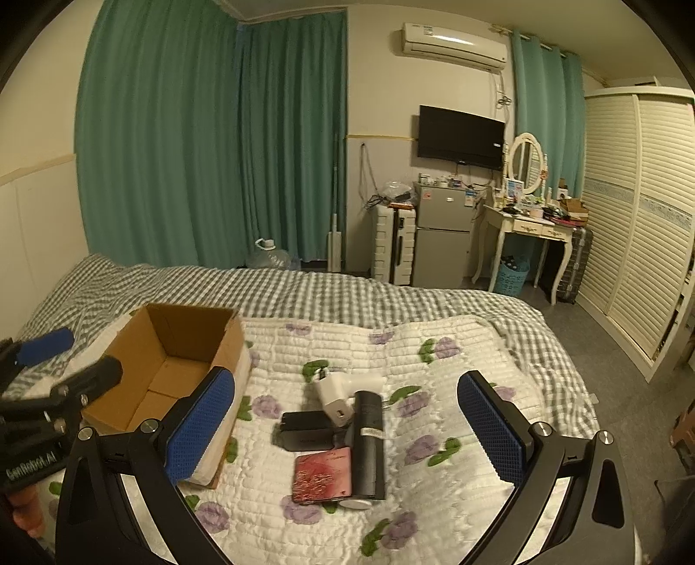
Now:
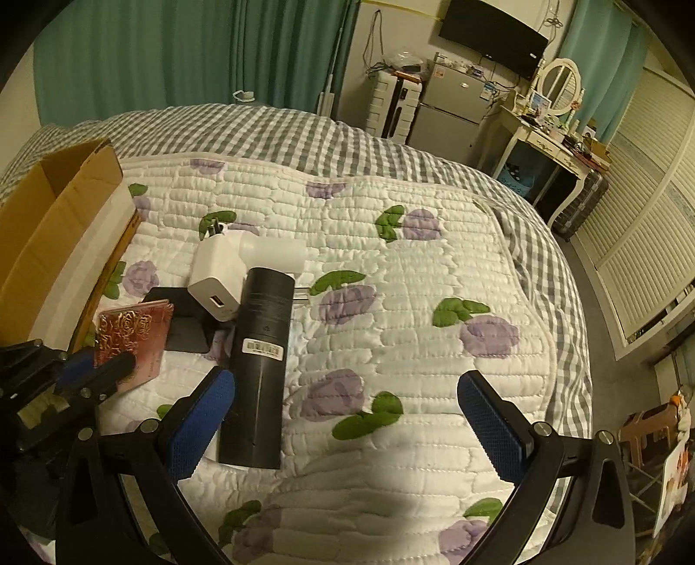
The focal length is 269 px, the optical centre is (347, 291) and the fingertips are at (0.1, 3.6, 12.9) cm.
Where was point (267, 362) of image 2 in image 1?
[376, 440]
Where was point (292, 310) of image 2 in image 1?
[382, 414]
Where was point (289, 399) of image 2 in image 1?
[392, 462]
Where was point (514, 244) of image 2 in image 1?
[508, 339]
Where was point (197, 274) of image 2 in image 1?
[328, 398]
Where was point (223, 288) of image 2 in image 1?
[345, 405]
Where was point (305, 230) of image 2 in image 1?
[375, 367]
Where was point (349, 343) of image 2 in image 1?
[422, 423]
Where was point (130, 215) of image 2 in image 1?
[249, 364]
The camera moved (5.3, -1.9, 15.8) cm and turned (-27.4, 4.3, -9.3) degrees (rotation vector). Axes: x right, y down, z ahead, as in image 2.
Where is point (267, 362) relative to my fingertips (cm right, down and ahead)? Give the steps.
Same point in image 1: (376, 440)
Lens distortion: too large to triangulate
Depth ~ 16.9 cm
Right of the camera ~ -5.4 cm
Down from the camera ~ 4.7 cm
Offset = (right, down, depth) - fingertips = (-5.4, 4.7, 16.9) - (0.1, 3.6, 12.9) = (-5.5, 1.1, 4.0) cm
Would closing now pinch that exact spot? no
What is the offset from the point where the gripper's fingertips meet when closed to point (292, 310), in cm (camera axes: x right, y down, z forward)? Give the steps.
Same point in image 1: (382, 414)
Lens distortion: small
Corrected for the turn = (382, 414) rotated by (27.4, -4.3, 9.3) degrees = (351, 280)
Parallax in x = 351 - 292 = 59 px
Pixels from centre = 351 - 347 = 4 px
Depth = (focal length * move right - pixels from centre * move ahead) / parallax = (269 * 5.3 - 4 * 15.8) / 59 = (1425.7 - 63.2) / 59 = 1362.5 / 59 = 23.1 cm
Right of the camera = (x - centre x) * depth / focal length = (292 - 347) * 23.1 / 269 = -4.7 cm
Down from the camera = (y - centre y) * depth / focal length = (310 - 291) * 23.1 / 269 = 1.6 cm
Offset = (right, down, depth) - fingertips = (-4.7, 1.6, 23.1) - (0.1, 3.6, 12.9) = (-4.8, -2.0, 10.2) cm
Would closing now pinch that exact spot? no
